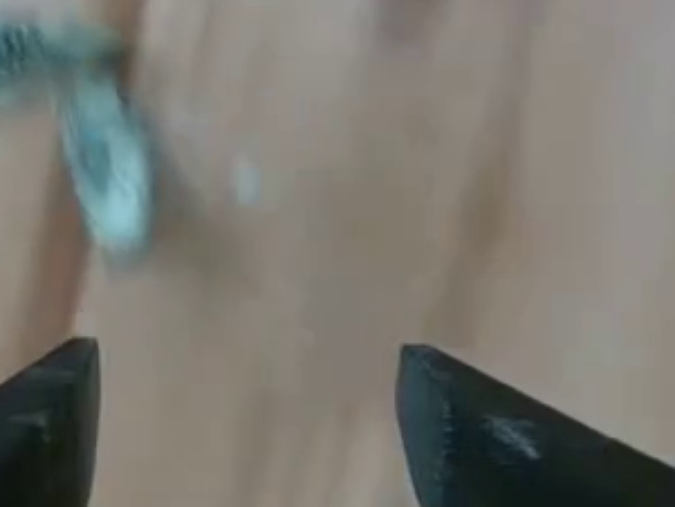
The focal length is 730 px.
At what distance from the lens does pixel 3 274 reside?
0.184 m

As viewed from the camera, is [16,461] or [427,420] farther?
[427,420]

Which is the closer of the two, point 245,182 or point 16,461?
point 16,461

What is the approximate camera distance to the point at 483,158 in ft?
0.607

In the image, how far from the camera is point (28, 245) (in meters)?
0.183

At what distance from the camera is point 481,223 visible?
0.185 meters

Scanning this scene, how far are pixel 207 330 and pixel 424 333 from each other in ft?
0.178

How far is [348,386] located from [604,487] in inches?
4.66

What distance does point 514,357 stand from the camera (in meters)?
0.187

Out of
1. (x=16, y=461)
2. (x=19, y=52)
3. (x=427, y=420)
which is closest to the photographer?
(x=16, y=461)

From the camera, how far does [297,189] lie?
0.605ft

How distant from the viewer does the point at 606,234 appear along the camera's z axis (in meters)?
0.186

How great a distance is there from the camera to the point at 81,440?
0.087 m

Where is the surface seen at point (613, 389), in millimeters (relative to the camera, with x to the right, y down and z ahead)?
(64, 32, 187)

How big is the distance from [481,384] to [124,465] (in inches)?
4.86

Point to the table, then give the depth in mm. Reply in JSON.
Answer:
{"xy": [243, 440], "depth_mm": 186}

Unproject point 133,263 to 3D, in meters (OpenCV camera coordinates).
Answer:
(-0.053, 0.003, 0.184)

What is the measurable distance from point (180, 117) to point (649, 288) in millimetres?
120
